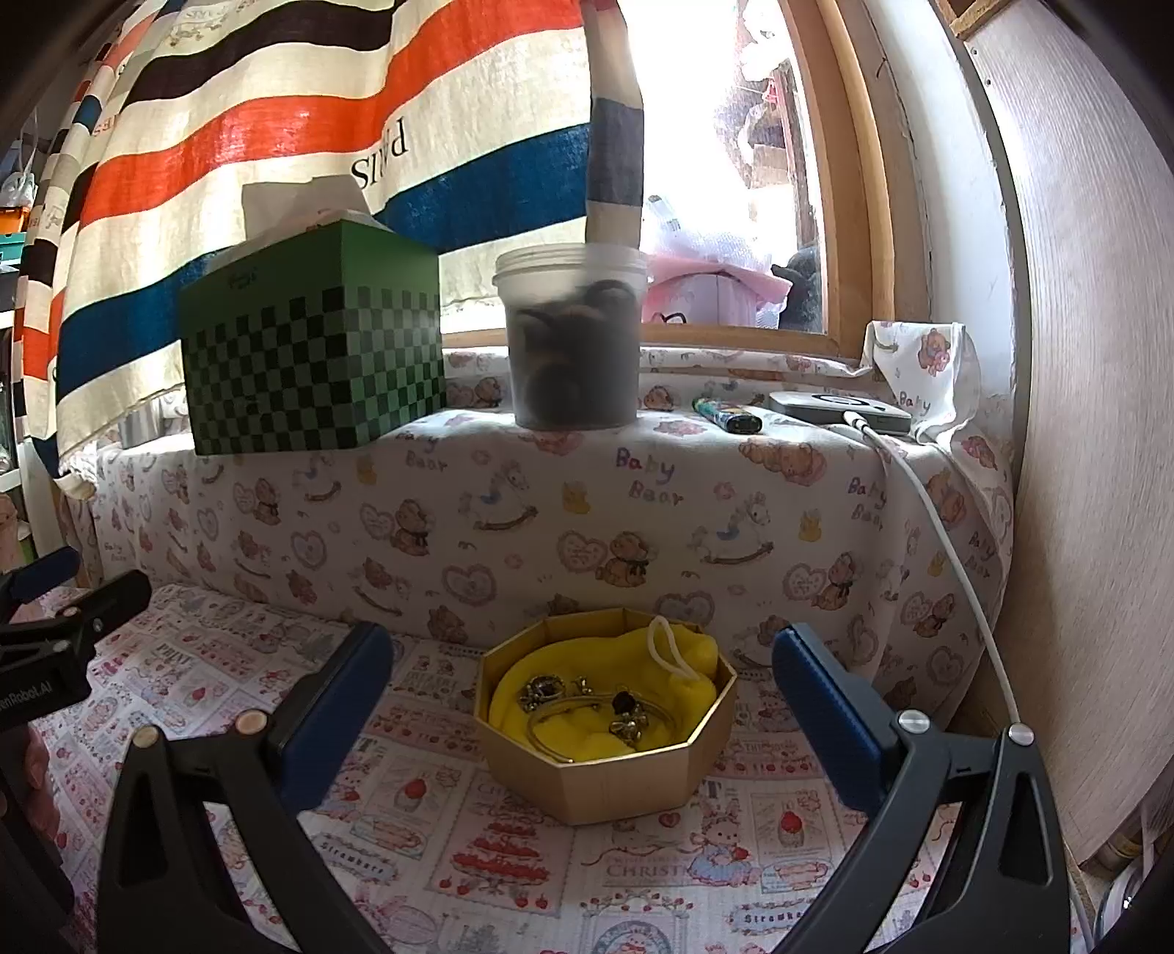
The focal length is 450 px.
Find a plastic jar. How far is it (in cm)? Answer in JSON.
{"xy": [572, 303], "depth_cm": 22.8}
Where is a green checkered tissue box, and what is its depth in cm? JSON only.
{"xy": [312, 343], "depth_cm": 21.0}
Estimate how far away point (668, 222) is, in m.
0.37
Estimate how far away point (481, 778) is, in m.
0.18
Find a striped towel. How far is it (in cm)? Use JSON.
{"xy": [486, 127], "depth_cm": 21.5}
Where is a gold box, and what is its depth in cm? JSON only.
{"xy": [605, 789], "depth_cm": 14.8}
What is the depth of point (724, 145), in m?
0.35
